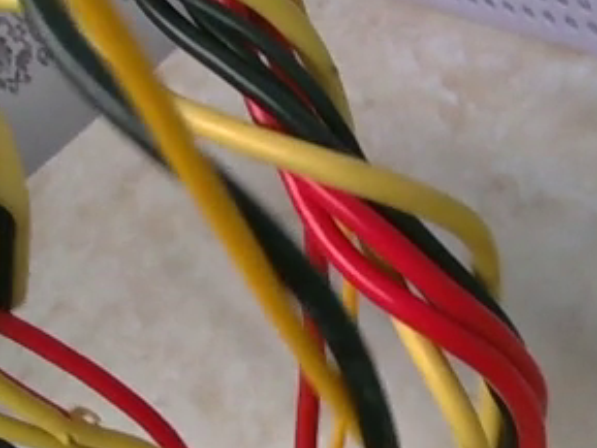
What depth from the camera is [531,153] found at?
0.37m

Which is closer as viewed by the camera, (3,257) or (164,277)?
(3,257)

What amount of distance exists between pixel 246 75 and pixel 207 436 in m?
0.30

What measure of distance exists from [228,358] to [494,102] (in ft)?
0.61

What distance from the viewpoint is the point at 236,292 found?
1.372 ft

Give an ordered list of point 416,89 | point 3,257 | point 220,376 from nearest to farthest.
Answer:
point 3,257
point 220,376
point 416,89

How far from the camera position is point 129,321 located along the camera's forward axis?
0.45 m

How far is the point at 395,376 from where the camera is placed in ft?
1.08

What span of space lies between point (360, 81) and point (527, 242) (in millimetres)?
186

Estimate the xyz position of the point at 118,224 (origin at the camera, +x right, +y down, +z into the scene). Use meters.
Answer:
(-0.113, 0.000, 0.525)

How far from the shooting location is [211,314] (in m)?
0.42

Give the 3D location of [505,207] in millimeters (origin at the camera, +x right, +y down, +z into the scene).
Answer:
(93, -7, 361)

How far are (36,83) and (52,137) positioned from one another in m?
0.05

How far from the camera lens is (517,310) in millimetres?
320

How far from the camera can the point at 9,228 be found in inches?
4.13

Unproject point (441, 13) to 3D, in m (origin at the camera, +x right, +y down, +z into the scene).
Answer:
(0.087, -0.128, 0.495)

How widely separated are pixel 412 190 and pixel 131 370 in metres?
0.36

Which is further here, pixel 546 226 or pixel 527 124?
pixel 527 124

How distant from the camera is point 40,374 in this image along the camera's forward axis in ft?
1.50

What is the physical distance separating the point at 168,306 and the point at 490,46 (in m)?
0.23

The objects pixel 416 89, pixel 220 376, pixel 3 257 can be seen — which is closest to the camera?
pixel 3 257

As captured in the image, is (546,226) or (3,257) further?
(546,226)

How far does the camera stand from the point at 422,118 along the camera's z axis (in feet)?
1.43
